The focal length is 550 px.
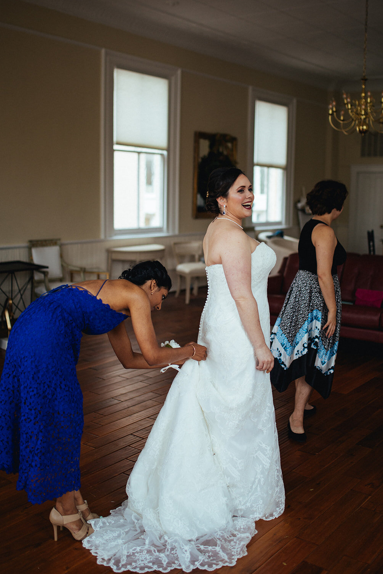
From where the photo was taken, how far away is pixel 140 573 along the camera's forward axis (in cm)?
226

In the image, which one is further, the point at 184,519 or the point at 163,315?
the point at 163,315

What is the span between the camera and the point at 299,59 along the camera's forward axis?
10443mm

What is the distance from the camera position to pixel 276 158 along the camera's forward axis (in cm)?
1137

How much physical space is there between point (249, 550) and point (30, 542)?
0.98 m

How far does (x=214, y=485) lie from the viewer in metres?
2.55

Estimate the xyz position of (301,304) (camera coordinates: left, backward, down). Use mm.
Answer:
(-705, -3556, 110)

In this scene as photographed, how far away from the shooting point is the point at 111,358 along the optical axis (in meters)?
5.49

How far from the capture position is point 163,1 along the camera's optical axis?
713 centimetres

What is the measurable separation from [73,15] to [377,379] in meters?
5.73

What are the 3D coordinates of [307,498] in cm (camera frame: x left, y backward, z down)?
(-60, -288, 110)

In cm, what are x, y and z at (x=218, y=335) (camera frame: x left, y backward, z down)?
(-13, -263, 23)

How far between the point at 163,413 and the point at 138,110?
6.42 meters

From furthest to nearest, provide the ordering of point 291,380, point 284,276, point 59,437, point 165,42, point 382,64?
point 382,64 > point 165,42 > point 284,276 > point 291,380 > point 59,437

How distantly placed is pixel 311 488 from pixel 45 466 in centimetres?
147

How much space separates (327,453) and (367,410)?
918 mm

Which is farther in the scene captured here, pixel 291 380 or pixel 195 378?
pixel 291 380

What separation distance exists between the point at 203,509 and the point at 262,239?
7.90m

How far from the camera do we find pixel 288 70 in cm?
1106

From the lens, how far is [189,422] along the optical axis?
2.58m

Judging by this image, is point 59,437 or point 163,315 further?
point 163,315

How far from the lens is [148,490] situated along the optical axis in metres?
2.60

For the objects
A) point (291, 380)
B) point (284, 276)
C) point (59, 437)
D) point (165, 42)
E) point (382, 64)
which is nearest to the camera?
point (59, 437)
